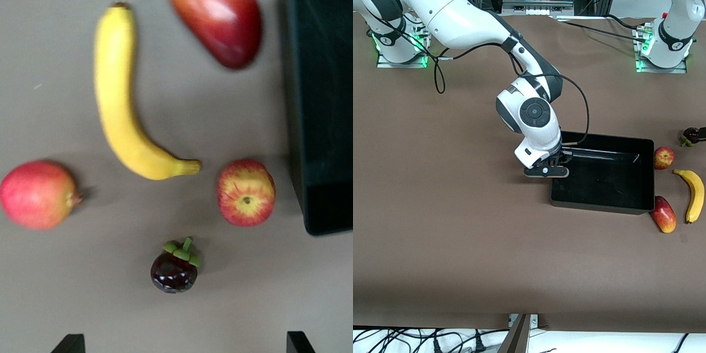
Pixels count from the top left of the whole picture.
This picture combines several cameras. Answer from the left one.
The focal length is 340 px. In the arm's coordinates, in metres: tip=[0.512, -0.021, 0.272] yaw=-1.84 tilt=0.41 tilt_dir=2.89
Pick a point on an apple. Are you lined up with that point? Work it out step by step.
Apple: pixel (246, 193)
Spot straight below the gripper: (197, 151)
Offset right in the picture ≈ 0.053 m
Offset up in the picture ≈ -0.027 m
Picture right, in the arm's axes = (cos(yaw), sin(yaw)) = (cos(-1.84), sin(-1.84)) = (-0.266, -0.964)
Picture up, in the arm's axes = (-sin(yaw), cos(yaw)) = (0.964, -0.266)
Move = offset right × picture right + offset up × picture up = 0.053 × (-0.266, -0.964) + (-0.027) × (0.964, -0.266) = (-0.040, -0.044) m
Goal = tip + move = (0.512, -0.021) + (-0.040, -0.044) = (0.472, -0.065) m
Length of the move = √((-0.040)² + (-0.044)²) = 0.059 m
Lined up (within 0.02 m)? 0.059 ≥ 0.02, so no
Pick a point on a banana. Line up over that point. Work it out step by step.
Banana: pixel (123, 112)
Spot straight below the gripper: (197, 151)
Offset right in the picture ≈ -0.074 m
Offset up in the picture ≈ 0.055 m
Picture right, in the arm's axes = (cos(yaw), sin(yaw)) = (cos(-1.84), sin(-1.84)) = (-0.266, -0.964)
Picture up, in the arm's axes = (-sin(yaw), cos(yaw)) = (0.964, -0.266)
Move = offset right × picture right + offset up × picture up = -0.074 × (-0.266, -0.964) + 0.055 × (0.964, -0.266) = (0.073, 0.057) m
Goal = tip + move = (0.512, -0.021) + (0.073, 0.057) = (0.585, 0.036) m
Length of the move = √(0.073² + 0.057²) = 0.093 m
Lined up already (within 0.02 m)? 0.093 ≥ 0.02, so no
